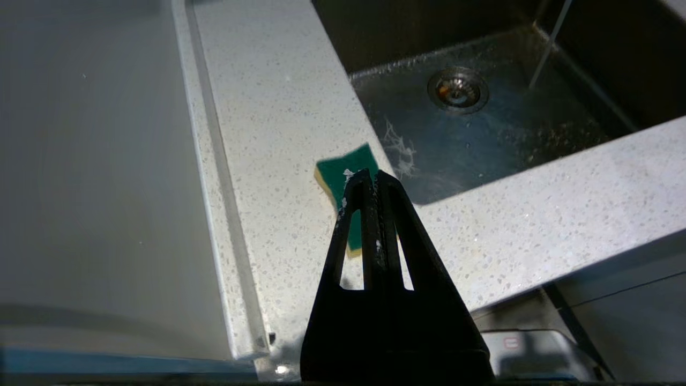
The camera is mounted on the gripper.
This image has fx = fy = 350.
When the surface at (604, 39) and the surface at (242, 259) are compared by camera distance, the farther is the surface at (604, 39).
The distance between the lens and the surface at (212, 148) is 0.324 m.
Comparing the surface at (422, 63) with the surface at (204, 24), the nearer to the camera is the surface at (204, 24).
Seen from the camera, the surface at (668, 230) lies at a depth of 0.294 m.
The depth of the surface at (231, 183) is 0.333 m.
